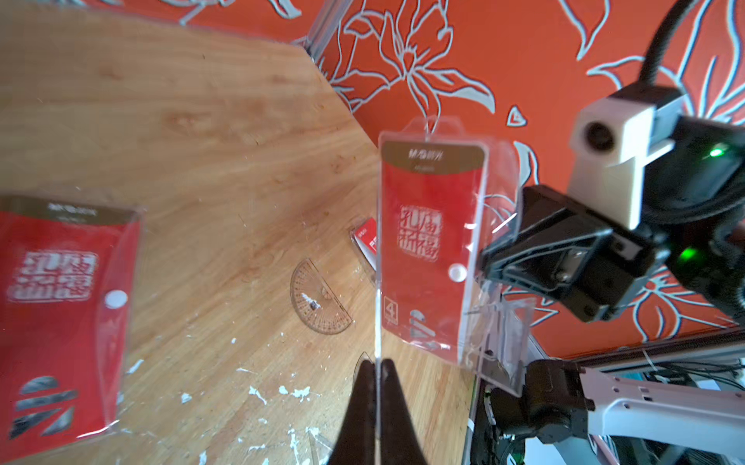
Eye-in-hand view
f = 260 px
Prompt: Tell the distance of the fingers tips to the ruler near [319, 309]. Give it in inches.
Response: approx 9.5 inches

Prompt: What's the image-vertical offset of the red card near [433, 176] from the gripper's line in the wrist camera in inches?
Response: About 1.4 inches up.

Prompt: Which way should the end effector shift to line up with the white snap near [115, 299], left or right?
Response: It's left for the white snap near [115, 299].

Prompt: Identify whether the red card near [433, 176] is left or right of the gripper in the image.
Response: right

Prompt: Along the approach direction, how far must the gripper still advance to reach the white snap near [115, 299] in inches?
Response: That'd be 3.6 inches.

Prompt: How far forward of the tool tip is the red card near [433, 176], along the tool axis in inches?
Response: About 4.2 inches.

